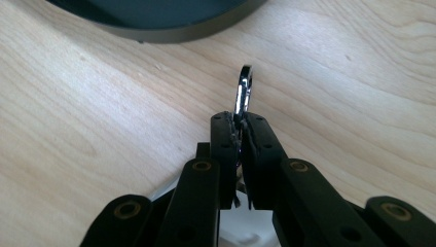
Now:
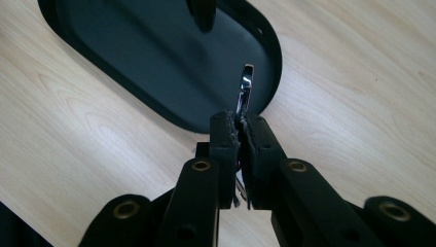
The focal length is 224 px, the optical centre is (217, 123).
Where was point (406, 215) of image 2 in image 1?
on the gripper
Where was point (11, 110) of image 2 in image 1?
out of view
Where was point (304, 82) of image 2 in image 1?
out of view
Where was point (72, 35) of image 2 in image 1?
out of view
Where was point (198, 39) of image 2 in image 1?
out of view
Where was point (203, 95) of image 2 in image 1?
out of view
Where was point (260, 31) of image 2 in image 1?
out of view
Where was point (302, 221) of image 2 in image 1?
on the gripper
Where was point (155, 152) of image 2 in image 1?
[66, 92]
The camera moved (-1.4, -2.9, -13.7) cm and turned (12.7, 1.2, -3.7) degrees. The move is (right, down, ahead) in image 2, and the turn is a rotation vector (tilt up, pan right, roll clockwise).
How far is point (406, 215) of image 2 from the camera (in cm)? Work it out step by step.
Match in image 1: it moves with the camera, so can't triangulate
Depth ~ 5.6 cm
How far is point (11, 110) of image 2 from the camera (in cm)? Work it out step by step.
Match in image 1: out of view, so can't triangulate
Depth ~ 26.3 cm
